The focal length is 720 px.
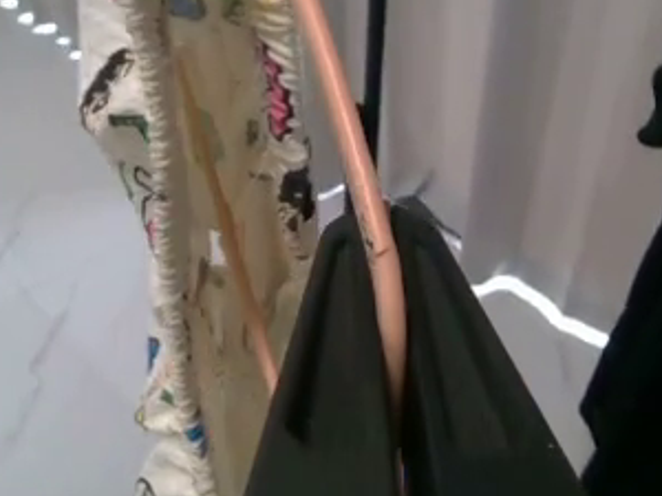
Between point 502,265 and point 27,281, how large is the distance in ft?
3.702

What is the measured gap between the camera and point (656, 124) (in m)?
0.753

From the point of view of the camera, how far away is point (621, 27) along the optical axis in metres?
1.164

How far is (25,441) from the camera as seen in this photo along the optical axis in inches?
53.44

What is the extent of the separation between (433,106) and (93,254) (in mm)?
908

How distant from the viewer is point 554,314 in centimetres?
158.8

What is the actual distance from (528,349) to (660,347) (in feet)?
2.710

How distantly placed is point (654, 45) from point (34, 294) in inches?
55.06

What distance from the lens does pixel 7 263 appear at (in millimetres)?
1751

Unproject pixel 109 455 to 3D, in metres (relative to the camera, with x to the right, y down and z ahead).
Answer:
(-0.419, 0.394, 1.337)

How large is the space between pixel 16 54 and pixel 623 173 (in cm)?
222.9

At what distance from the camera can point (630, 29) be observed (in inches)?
45.55

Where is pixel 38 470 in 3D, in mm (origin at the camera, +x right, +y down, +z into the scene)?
(-543, 415, 1307)

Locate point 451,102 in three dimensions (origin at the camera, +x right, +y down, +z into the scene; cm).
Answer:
(27.0, -32.6, 159.9)

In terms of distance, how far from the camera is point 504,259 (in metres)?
1.628

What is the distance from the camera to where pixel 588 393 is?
93.2 centimetres

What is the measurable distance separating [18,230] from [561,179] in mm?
1352

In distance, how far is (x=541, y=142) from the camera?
1410 mm
